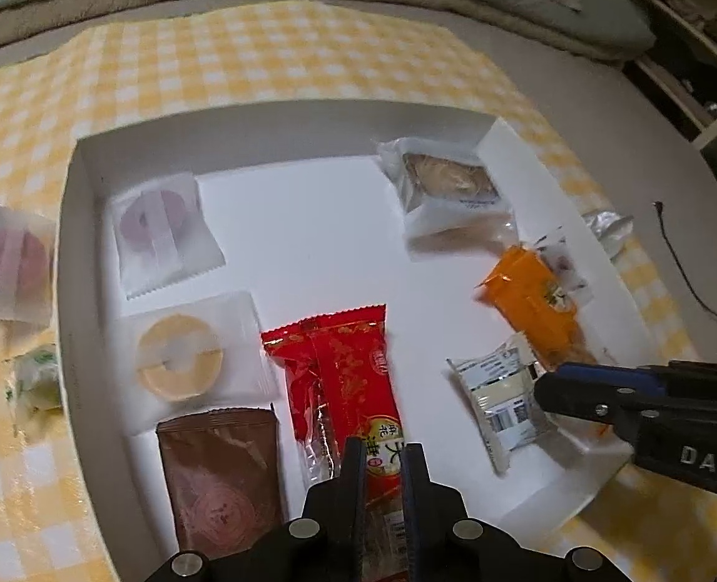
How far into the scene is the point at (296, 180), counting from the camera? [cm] 23.1 centimetres
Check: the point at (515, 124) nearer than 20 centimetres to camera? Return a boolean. false
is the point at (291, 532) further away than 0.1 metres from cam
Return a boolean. false
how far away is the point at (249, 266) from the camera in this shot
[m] 0.193 metres
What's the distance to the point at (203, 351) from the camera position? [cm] 16.0 centimetres
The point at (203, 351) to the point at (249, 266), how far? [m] 0.052 metres
